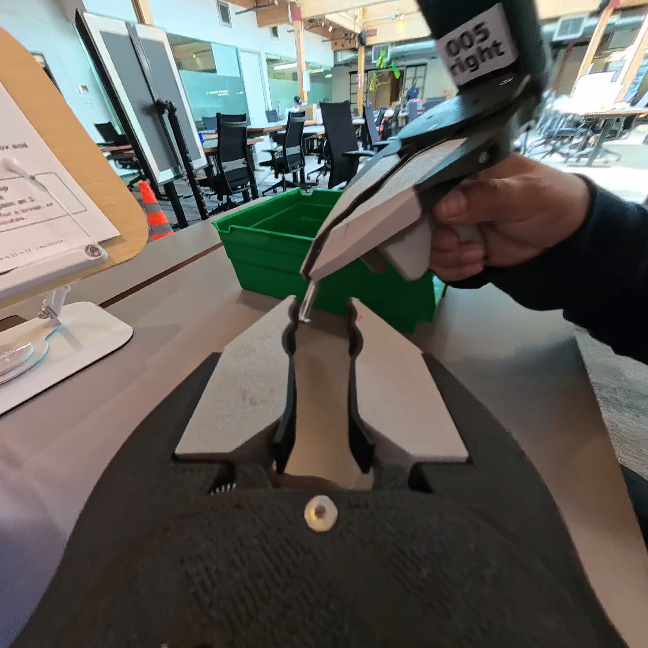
What is the distance between the point at 295,156 and the plain green bin seen at 266,245, measured point to point?
Answer: Roughly 404.6 cm in a straight line.
Tell me the distance between the point at 501,344 and the traffic cone seen at 154,213.
Answer: Roughly 197.3 cm in a straight line.
Please report the distance between the lens and the point at 575,367.
Answer: Roughly 26.7 cm.
how far away is the point at 627,195 from the camera in this shot
Answer: Estimated at 308.5 cm.
How far are the point at 627,195 and the point at 575,367 from each other?
Answer: Just about 451.7 cm.
